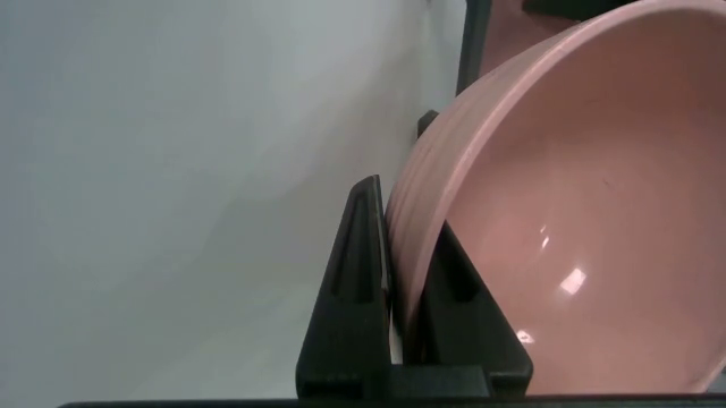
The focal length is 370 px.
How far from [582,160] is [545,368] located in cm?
8.8

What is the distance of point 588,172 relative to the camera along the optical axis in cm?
15.0

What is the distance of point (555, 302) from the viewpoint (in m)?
0.164

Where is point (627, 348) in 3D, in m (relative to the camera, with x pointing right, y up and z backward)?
(0.110, -0.058, -0.153)

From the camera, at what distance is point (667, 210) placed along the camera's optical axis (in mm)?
148

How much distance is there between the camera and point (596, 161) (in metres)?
0.147

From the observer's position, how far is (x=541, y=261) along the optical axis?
0.164 m

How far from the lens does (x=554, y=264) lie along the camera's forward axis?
0.164 m

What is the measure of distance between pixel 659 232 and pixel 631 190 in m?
0.021

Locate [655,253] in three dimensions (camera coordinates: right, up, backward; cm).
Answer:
(12.1, -1.9, -15.2)

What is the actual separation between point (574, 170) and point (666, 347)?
80mm

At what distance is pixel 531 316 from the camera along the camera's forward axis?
0.162 m

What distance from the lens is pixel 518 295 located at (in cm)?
16.2

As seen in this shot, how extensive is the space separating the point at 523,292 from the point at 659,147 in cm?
7.7

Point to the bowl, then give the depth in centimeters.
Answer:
(568,204), 15.7 centimeters
